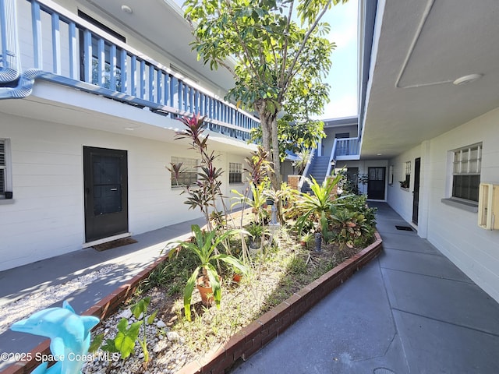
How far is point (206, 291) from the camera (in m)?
2.408
